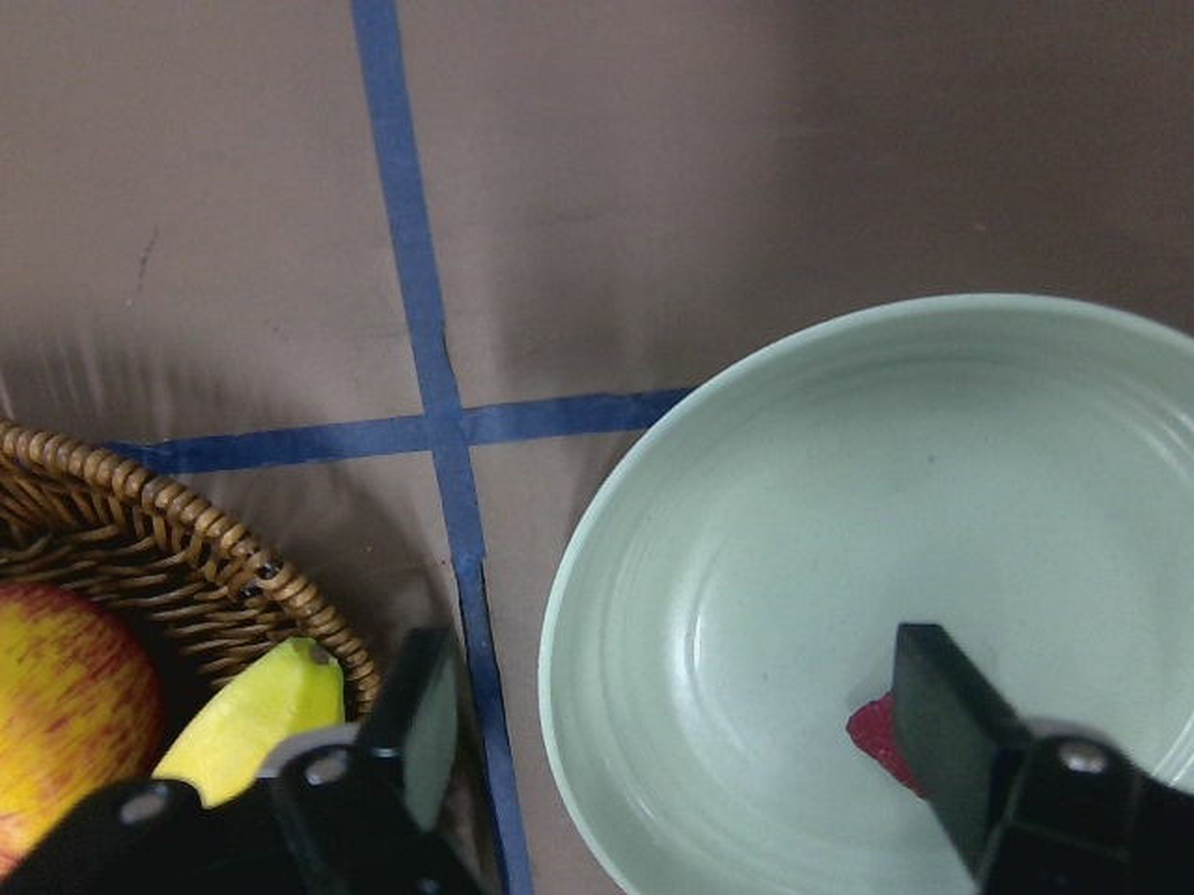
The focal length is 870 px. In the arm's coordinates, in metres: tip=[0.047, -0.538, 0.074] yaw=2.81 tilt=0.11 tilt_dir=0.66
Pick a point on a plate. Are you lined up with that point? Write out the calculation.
Plate: pixel (967, 465)
Where the gripper would land: (677, 525)
Gap right in the image: about 0.071 m
Gap up in the image: about 0.015 m
Image right, in the arm's axes = (cos(yaw), sin(yaw)) = (cos(2.81), sin(2.81)) = (-0.946, 0.326)
Image up, in the arm's axes = (-sin(yaw), cos(yaw)) = (-0.326, -0.946)
Move = gap right * image right + gap up * image up = 0.071 * (-0.946, 0.326) + 0.015 * (-0.326, -0.946) = (-0.072, 0.009) m
Target = tip + move = (0.047, -0.538) + (-0.072, 0.009) = (-0.025, -0.529) m
Distance to move = sqrt((-0.072)^2 + 0.009^2) = 0.073 m
Lined up (within 0.02 m)? 0.073 >= 0.02, so no
